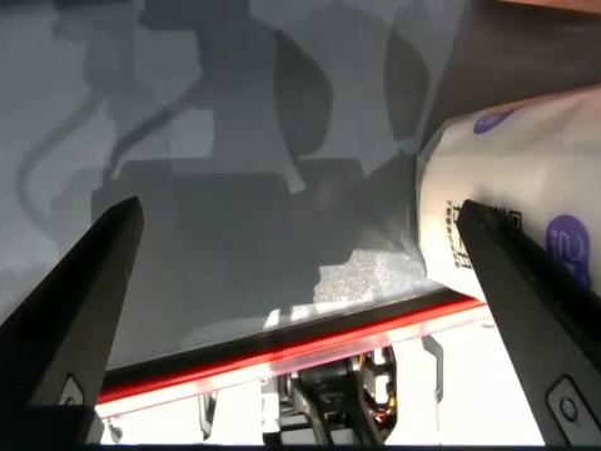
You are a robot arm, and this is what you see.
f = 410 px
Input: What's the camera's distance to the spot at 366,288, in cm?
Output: 17.0 centimeters.
